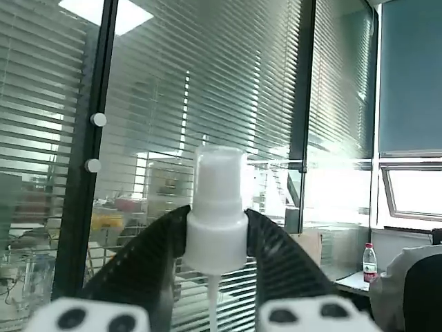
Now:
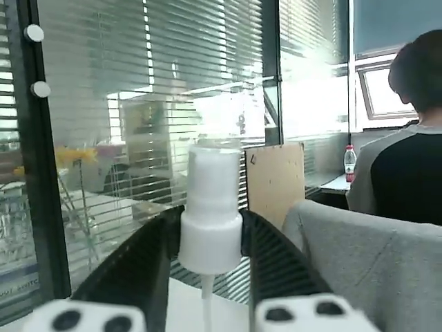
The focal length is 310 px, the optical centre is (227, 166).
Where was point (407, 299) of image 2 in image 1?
out of view
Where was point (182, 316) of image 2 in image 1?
out of view
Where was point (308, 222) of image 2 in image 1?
out of view
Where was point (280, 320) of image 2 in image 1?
on the gripper
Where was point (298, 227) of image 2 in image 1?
out of view
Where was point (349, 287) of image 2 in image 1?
out of view
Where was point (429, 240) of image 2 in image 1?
out of view
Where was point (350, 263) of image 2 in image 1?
out of view
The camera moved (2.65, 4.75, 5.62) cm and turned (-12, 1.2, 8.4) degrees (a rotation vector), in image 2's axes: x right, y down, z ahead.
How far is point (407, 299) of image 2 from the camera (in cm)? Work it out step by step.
Same point in image 1: out of view, so can't triangulate
Depth by eye: about 39.8 cm
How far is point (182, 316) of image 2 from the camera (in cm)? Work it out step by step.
Same point in image 1: out of view, so can't triangulate
Depth by eye: about 55.2 cm
